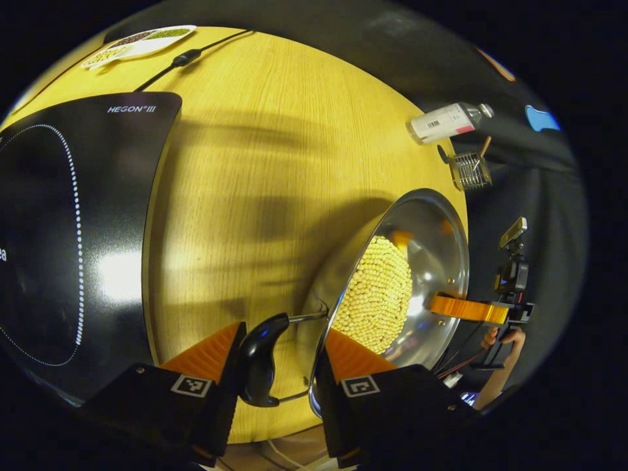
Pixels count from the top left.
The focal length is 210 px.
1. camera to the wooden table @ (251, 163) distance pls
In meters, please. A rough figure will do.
~0.17 meters.
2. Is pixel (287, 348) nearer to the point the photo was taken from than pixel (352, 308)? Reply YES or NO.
YES.
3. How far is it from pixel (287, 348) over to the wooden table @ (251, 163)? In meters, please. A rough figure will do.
~0.20 meters.
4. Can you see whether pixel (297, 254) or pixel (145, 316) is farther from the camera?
Pixel (297, 254).
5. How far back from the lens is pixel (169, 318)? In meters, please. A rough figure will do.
~0.12 meters.
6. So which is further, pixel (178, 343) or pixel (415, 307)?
Pixel (415, 307).
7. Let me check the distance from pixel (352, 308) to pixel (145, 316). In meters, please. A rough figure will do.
~0.19 meters.
